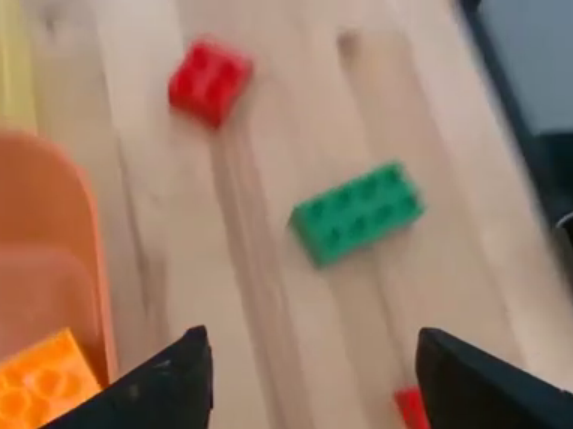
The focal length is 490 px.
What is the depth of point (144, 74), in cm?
26.6
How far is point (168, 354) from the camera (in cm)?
9.2
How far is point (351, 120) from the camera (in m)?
0.278
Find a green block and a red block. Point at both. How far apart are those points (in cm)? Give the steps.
Green block: at (371, 207), depth ≈ 24.3 cm
Red block: at (207, 84), depth ≈ 25.1 cm
Gap across the image ≈ 10.5 cm
Depth gap = 25.1 - 24.3 = 0.8 cm
Distance = sqrt(gap across the image^2 + depth gap^2) = sqrt(10.5^2 + 0.8^2) = 10.5 cm
